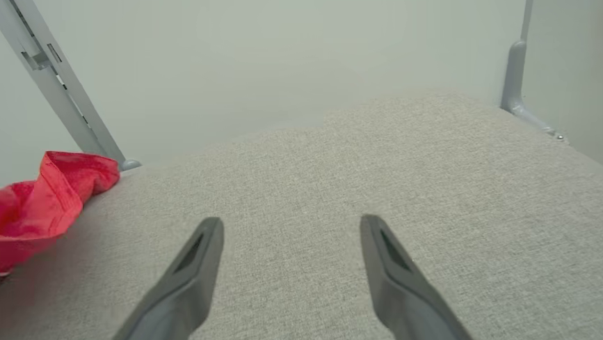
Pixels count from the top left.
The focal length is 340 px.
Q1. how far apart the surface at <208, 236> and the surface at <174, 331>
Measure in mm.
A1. Straight line: 31 mm.

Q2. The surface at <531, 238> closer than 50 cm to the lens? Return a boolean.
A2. true

